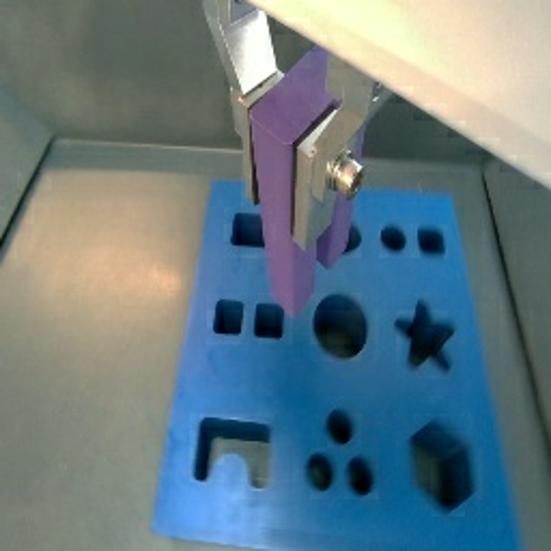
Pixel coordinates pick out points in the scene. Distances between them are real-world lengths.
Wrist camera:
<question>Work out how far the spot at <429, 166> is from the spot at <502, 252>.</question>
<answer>about 10.9 centimeters</answer>
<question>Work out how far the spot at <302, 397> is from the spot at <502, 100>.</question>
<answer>about 20.6 centimeters</answer>
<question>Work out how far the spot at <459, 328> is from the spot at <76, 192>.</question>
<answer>about 41.7 centimeters</answer>
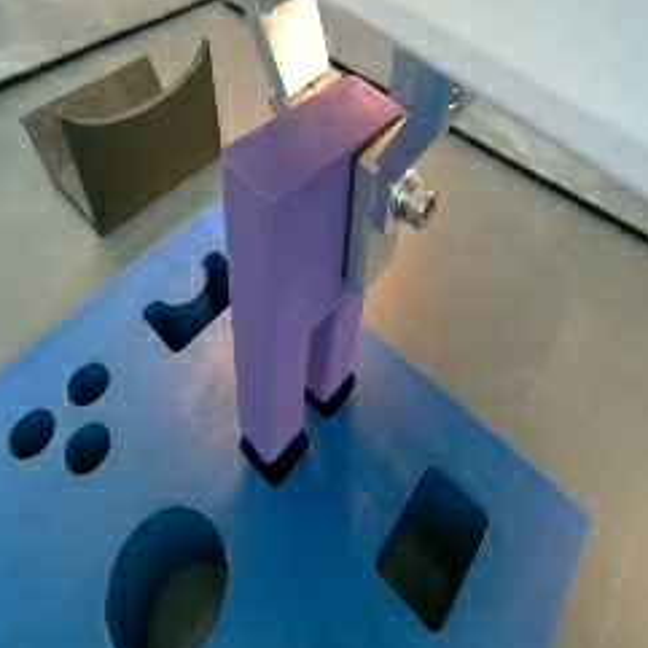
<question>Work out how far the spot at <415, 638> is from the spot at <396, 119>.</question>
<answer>about 13.0 centimeters</answer>
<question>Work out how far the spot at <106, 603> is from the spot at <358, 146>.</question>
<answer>about 14.5 centimeters</answer>
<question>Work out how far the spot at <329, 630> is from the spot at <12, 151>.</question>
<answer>about 41.4 centimeters</answer>
